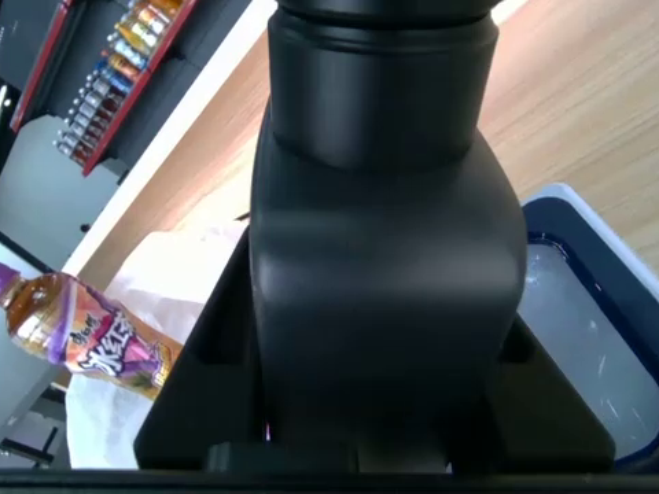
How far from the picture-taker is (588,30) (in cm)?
27.4

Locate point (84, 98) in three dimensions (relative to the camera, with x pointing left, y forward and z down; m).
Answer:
(0.982, 1.738, -0.597)

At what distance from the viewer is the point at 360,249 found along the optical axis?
0.182ft

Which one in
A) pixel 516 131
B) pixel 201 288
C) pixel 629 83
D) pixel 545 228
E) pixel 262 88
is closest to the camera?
pixel 545 228

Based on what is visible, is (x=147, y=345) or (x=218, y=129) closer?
(x=147, y=345)

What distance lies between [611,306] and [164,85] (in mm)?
1892

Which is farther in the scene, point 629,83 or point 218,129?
point 218,129

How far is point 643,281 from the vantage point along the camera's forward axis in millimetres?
109

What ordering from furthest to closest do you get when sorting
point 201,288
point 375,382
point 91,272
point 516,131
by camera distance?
point 91,272
point 201,288
point 516,131
point 375,382

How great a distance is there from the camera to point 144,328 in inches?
13.28

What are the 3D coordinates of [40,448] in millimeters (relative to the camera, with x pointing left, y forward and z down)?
(660, 987, 459)

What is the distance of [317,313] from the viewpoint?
58mm

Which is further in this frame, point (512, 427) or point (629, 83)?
point (629, 83)

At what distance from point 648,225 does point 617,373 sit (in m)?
0.106

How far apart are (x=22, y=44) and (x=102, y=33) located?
1.534 feet

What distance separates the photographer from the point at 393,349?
6.2 centimetres

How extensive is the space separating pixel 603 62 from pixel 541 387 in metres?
0.243

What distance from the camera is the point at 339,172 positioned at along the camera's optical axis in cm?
6.1

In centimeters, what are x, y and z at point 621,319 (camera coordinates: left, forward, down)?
(-7.0, 10.8, 1.7)

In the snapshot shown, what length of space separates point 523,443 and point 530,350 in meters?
0.022

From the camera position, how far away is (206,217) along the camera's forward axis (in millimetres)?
578

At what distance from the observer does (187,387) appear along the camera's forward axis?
7.2cm
